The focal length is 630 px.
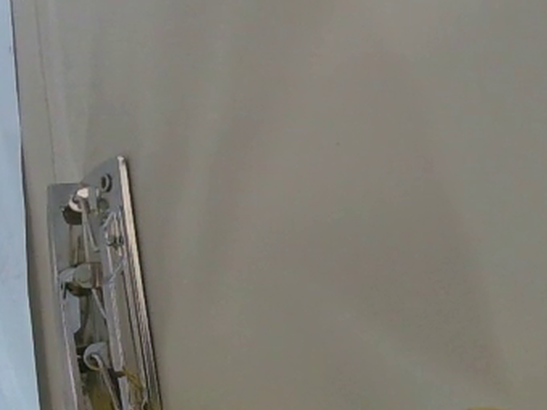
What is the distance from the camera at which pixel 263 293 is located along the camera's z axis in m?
0.15

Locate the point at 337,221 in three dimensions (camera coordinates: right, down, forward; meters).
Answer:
(0.014, 0.003, 0.134)

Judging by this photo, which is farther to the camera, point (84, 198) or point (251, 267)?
point (84, 198)

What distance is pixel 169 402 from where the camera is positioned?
0.584 feet

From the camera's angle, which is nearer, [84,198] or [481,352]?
[481,352]

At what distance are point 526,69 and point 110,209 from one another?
136 mm

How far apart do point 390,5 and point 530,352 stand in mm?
72

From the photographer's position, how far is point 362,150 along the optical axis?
0.425 feet

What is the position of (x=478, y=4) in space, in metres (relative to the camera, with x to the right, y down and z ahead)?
(0.037, -0.036, 0.110)

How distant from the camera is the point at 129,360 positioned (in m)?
0.19

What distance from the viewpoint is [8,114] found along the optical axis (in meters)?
0.27

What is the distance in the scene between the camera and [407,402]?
4.71 inches

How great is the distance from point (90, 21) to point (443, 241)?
0.15 meters

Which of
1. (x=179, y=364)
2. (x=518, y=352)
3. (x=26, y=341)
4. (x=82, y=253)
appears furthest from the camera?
(x=26, y=341)

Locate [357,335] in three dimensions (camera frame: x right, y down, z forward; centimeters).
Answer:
(1.8, 2.7, 12.9)

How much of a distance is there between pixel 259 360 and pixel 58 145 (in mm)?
123

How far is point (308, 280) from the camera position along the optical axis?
0.14 metres

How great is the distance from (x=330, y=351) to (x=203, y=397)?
0.05 meters

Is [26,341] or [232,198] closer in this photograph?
[232,198]

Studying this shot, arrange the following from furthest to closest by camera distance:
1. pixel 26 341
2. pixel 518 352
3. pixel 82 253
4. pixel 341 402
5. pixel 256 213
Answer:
pixel 26 341 → pixel 82 253 → pixel 256 213 → pixel 341 402 → pixel 518 352

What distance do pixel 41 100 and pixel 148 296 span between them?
0.10 metres

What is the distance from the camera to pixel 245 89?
0.16 metres

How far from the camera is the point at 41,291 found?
0.24 meters
